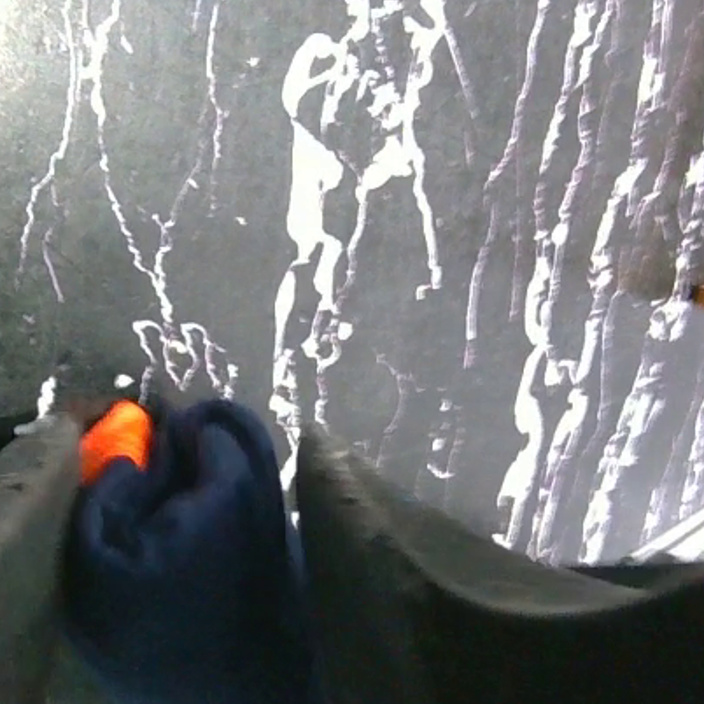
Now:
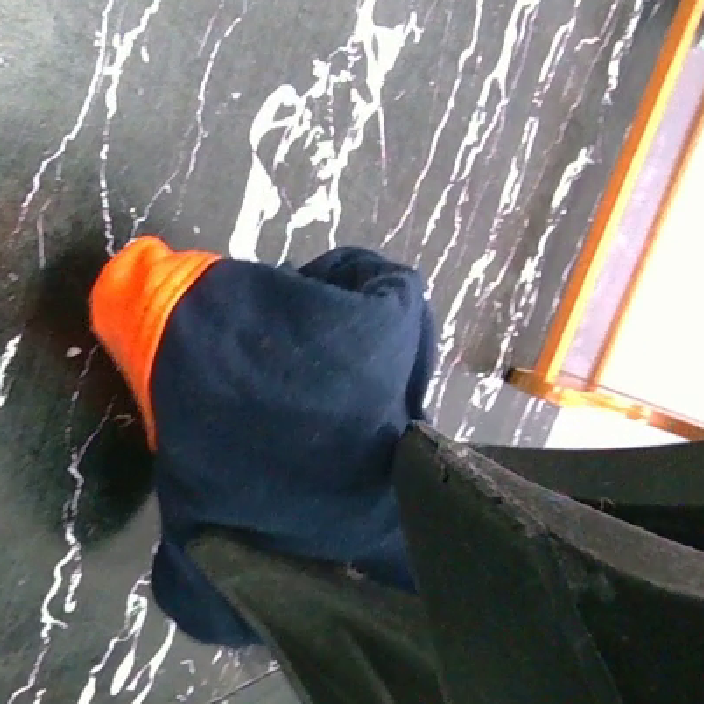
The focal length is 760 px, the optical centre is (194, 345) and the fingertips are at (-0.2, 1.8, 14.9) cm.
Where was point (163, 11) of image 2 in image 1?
out of view
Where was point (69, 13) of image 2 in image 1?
[20, 23]
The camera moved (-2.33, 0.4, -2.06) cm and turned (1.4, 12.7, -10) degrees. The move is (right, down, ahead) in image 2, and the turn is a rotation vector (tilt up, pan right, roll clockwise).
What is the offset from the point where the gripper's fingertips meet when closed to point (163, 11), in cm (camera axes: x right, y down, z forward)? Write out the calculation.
In image 1: out of view, so can't triangulate
Depth by eye ≈ 15.6 cm
Right of the camera = (x - centre x) · depth / focal length = (163 - 194) · 15.6 / 760 = -0.6 cm
Down from the camera = (y - centre y) · depth / focal length = (11 - 345) · 15.6 / 760 = -6.9 cm
From the fingertips = (right, down, depth) - fingertips = (-0.6, -6.9, 15.6) - (-0.2, 1.8, 14.9) = (-0.4, -8.7, 0.7) cm
Between the fingers? no
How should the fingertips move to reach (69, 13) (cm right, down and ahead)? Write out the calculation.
In image 1: (20, 23)
Lens distortion: small
Corrected for the turn = (20, 23) rotated by (-1.4, -12.7, 10) degrees = (-103, -19)
Parallax in x = -103 - 69 = -172 px
Pixels from centre = -103 - 194 = -297 px
Depth = (focal length · move right - pixels from centre · move ahead) / parallax = (760 · (-2.33) - (-297) · (-2.06)) / (-172) = (-1770.8 - 611.82) / (-172) = -2382.62 / (-172) = 13.9 cm
Right of the camera = (x - centre x) · depth / focal length = (69 - 194) · 13.9 / 760 = -2.3 cm
Down from the camera = (y - centre y) · depth / focal length = (13 - 345) · 13.9 / 760 = -6.1 cm
From the fingertips = (right, down, depth) - fingertips = (-2.3, -6.1, 13.9) - (-0.2, 1.8, 14.9) = (-2.1, -7.9, -1.0) cm
Between the fingers? no
